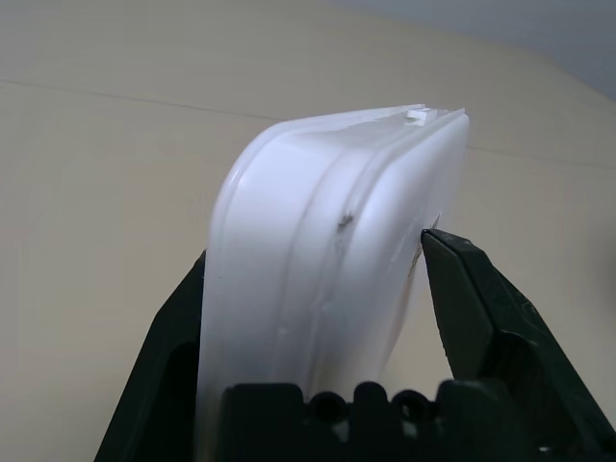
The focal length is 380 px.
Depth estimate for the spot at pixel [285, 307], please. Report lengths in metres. I'd estimate 0.079 metres.
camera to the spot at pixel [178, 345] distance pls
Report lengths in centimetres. 7.5 centimetres, roughly.
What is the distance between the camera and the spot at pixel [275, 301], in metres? 0.078 metres.
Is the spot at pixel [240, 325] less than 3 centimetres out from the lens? Nope
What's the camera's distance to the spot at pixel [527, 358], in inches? 2.9 inches, roughly.
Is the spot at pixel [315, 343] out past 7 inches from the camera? Nope
